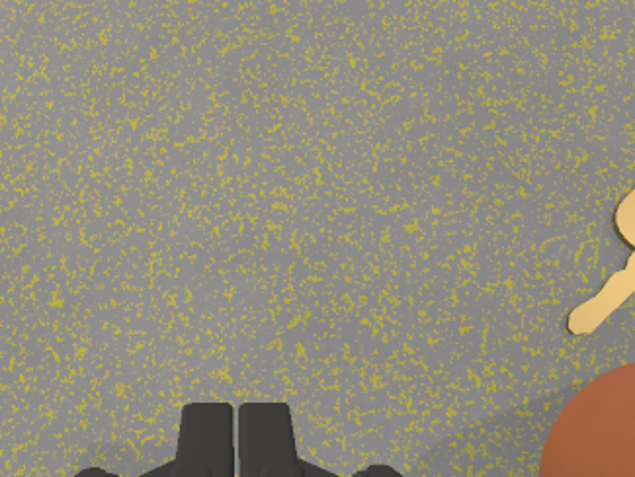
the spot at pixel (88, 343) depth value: 0.203 m
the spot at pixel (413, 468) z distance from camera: 0.197 m
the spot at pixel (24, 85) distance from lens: 0.217 m
